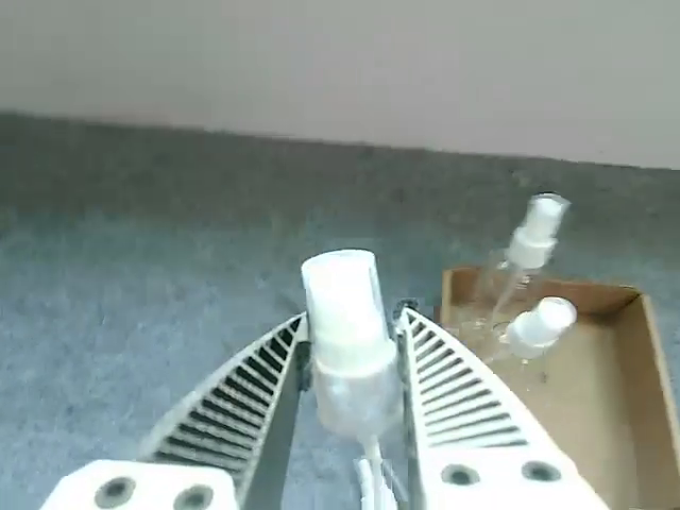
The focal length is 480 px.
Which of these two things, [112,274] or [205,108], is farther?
[205,108]

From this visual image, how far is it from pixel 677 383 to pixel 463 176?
241mm

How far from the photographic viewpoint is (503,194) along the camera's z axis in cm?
45.2

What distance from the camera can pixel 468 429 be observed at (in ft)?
0.29

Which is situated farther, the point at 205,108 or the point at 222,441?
the point at 205,108

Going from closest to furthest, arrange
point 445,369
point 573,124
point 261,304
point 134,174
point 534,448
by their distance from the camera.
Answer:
point 534,448
point 445,369
point 261,304
point 573,124
point 134,174

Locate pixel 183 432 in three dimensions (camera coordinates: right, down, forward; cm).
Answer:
(-2.9, 3.3, 9.0)

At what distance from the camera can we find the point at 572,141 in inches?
17.83

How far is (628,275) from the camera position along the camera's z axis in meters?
0.41

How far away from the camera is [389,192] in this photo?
0.46 meters

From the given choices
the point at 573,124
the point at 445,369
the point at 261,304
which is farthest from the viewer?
the point at 573,124

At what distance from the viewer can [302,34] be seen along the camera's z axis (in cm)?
39.8

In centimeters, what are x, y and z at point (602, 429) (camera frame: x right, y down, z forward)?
(18.7, 12.5, 34.2)

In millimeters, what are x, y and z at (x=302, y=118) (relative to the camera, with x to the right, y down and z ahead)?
(-37, -134, 474)

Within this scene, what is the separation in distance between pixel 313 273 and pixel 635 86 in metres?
0.39

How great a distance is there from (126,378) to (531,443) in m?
0.35

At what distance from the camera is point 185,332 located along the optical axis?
1.278 ft

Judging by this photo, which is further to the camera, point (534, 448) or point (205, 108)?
point (205, 108)

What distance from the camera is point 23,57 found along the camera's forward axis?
459 millimetres

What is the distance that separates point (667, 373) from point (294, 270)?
0.961 feet

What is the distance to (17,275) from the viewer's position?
419 mm

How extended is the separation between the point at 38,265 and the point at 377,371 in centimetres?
40.8

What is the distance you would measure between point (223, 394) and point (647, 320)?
371 mm
